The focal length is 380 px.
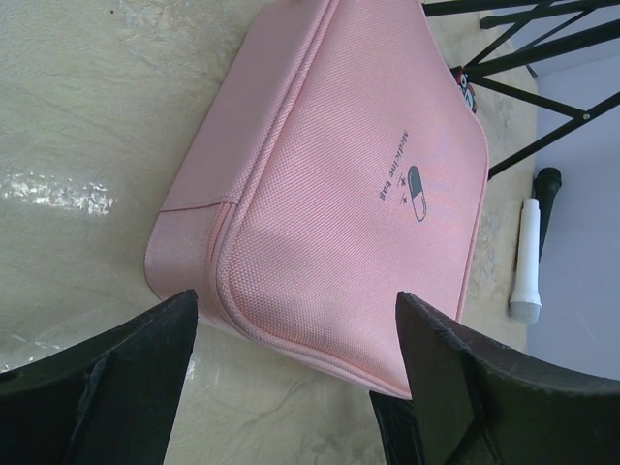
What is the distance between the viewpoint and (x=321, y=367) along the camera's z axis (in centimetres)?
20.0

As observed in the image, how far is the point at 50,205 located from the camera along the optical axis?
19.0cm

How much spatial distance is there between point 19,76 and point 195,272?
0.428 ft

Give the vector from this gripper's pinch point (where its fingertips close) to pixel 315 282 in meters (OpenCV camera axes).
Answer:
(0.008, -0.001, 0.039)

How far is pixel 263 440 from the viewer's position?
0.924 ft

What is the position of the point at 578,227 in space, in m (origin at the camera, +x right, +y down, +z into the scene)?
(0.518, -0.017, 0.736)

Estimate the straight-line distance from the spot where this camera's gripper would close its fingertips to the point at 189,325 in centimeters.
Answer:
4.0

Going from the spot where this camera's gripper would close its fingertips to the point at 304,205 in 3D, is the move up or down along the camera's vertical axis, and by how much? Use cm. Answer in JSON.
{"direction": "up", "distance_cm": 3.9}

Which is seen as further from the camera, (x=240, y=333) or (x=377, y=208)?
(x=377, y=208)

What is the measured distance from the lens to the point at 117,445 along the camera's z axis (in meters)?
0.086

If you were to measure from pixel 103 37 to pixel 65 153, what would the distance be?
0.070 meters

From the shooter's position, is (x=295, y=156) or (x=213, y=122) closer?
(x=295, y=156)

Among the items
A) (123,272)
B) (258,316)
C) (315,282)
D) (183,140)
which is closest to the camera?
(258,316)

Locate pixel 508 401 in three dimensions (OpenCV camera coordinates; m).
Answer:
(0.032, 0.028, 0.063)

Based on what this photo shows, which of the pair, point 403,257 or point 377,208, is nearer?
point 377,208

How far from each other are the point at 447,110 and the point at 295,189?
17.1cm

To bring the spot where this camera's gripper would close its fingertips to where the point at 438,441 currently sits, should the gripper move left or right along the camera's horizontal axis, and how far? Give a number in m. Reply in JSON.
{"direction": "right", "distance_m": 0.040}

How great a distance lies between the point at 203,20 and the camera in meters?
0.252

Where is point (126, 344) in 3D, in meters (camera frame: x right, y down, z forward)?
(-0.046, 0.026, 0.091)

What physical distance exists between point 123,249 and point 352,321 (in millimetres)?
135

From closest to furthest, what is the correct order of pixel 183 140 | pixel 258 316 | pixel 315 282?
1. pixel 258 316
2. pixel 315 282
3. pixel 183 140

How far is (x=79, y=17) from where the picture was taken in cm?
20.0

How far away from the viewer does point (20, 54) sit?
18.2 centimetres

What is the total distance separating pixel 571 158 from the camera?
76.9cm

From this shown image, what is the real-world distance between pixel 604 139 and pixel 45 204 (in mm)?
909

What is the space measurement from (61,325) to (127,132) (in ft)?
0.363

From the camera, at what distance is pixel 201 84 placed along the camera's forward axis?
250 millimetres
